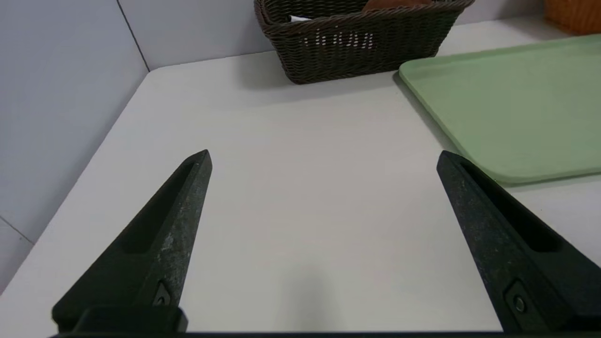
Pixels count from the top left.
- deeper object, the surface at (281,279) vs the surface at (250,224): The surface at (250,224).
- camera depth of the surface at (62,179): 13.7 inches.
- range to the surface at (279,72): 19.9 inches.
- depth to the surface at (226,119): 16.4 inches.
